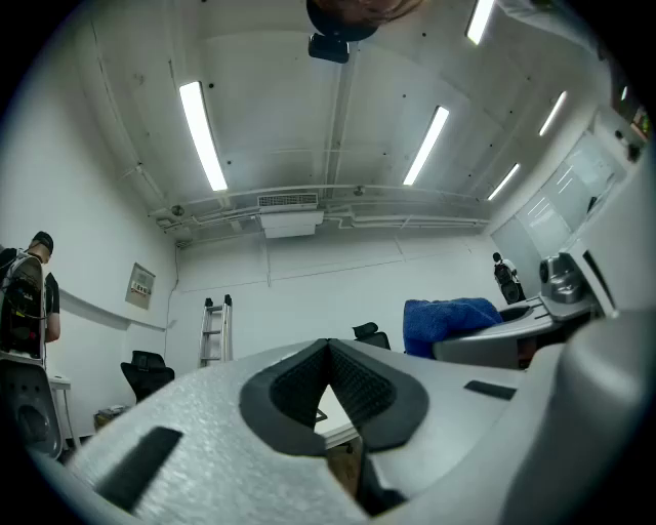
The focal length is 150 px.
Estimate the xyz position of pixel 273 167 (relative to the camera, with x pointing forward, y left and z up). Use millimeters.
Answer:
(2121, 860, 1464)

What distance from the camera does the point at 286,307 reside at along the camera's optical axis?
235.9cm

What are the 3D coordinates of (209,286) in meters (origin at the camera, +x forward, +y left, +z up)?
(2.334, 2.113, -0.458)

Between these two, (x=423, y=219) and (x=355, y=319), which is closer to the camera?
(x=355, y=319)

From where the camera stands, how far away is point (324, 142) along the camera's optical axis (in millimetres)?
2006

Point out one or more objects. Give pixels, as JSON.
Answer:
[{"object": "blue cloth", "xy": [452, 319]}, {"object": "person", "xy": [52, 295]}]

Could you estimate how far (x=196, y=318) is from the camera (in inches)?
79.11

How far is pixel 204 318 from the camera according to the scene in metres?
1.976

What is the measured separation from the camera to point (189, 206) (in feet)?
6.266

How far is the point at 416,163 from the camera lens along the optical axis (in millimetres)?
1807

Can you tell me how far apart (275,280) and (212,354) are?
1.561 meters

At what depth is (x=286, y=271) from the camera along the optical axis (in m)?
2.696

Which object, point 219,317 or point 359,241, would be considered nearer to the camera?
point 219,317

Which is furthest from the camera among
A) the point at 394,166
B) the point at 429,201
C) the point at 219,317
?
the point at 429,201

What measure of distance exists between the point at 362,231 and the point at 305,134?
2234 mm

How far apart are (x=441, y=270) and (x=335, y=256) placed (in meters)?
2.450

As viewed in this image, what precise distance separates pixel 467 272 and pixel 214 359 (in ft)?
17.865

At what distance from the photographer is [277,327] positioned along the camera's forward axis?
217.1 centimetres
